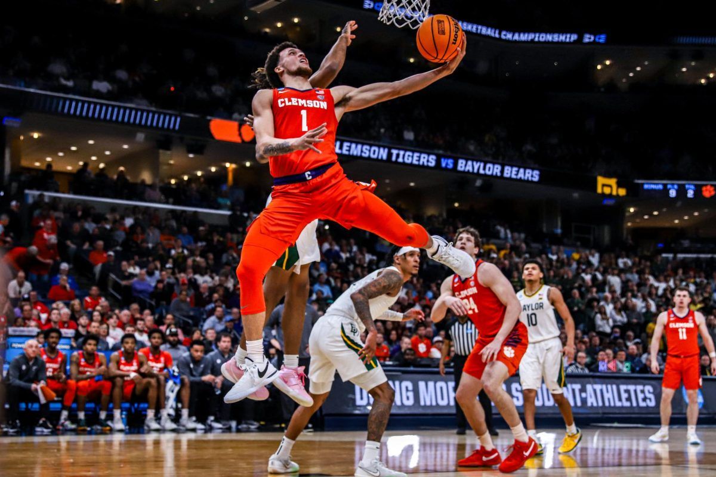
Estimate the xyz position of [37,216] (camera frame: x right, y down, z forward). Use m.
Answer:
(-7.47, -0.52, 18.73)

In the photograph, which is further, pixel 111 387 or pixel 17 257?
pixel 111 387

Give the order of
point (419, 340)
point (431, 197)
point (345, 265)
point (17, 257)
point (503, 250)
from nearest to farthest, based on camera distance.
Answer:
1. point (17, 257)
2. point (419, 340)
3. point (345, 265)
4. point (503, 250)
5. point (431, 197)

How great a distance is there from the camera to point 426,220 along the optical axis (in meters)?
30.5

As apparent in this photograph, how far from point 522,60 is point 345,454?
104 ft

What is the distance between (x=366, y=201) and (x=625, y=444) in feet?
21.7

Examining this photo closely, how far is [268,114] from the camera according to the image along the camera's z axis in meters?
5.82

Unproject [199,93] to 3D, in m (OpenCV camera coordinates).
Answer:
(-5.19, -4.76, 26.36)

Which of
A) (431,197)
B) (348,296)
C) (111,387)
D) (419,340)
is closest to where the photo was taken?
(348,296)

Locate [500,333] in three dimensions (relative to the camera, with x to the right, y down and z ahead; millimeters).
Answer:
(1347, 897, 7578)

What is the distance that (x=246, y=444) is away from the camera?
31.9ft

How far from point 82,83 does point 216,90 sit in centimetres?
482

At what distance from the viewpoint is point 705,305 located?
83.3 ft

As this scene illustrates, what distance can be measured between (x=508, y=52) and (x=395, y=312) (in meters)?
30.4

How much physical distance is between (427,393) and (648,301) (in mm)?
12548

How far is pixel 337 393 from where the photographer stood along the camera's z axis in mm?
13289

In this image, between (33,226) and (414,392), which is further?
(33,226)

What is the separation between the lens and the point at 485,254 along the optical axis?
2611cm

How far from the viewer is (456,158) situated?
3059 cm

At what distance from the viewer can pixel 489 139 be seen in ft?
111

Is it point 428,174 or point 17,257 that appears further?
point 428,174

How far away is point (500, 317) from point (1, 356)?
195 inches

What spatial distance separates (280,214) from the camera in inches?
227
